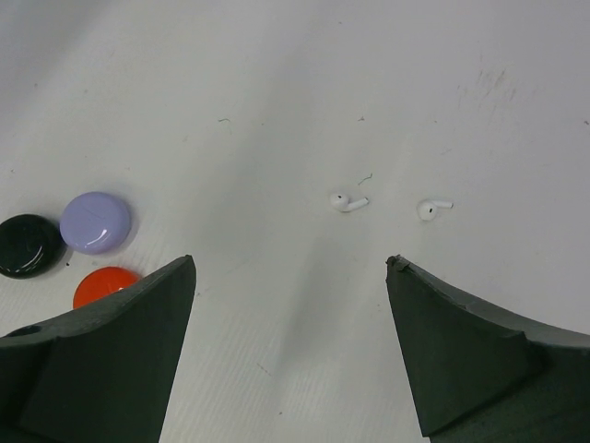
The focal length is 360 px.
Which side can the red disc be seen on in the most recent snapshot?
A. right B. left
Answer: B.
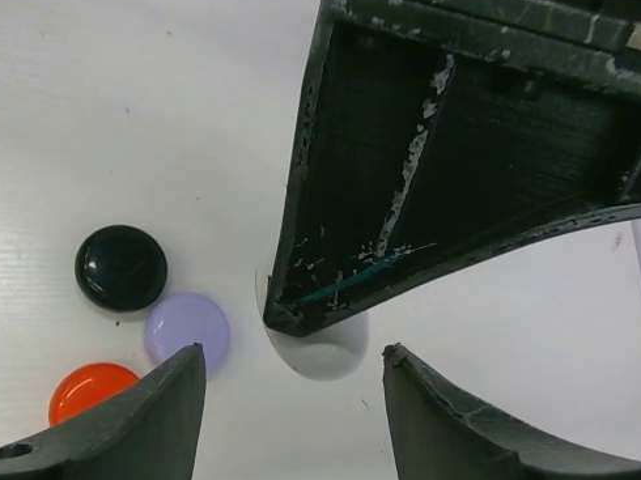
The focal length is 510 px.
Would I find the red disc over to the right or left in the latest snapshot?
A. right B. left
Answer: B.
